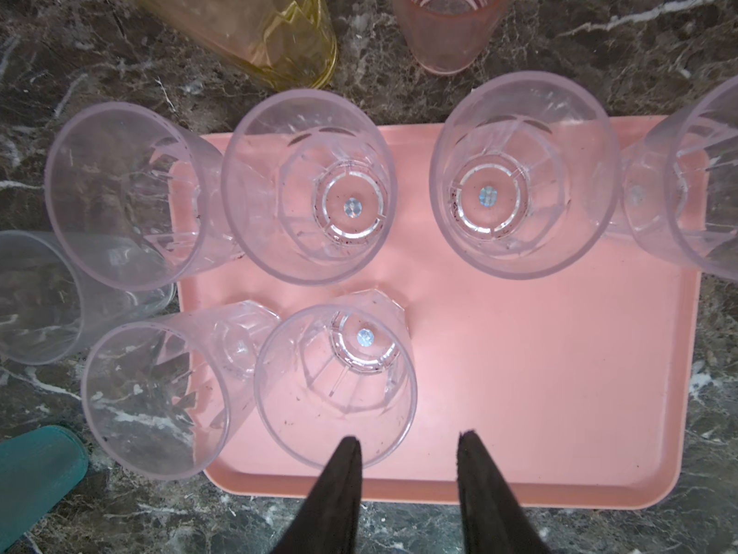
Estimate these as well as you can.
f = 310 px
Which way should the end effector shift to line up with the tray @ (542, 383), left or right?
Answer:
right
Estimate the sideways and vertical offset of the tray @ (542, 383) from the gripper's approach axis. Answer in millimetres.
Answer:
right by 105, then down by 92
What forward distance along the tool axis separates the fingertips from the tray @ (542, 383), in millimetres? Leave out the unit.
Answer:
118
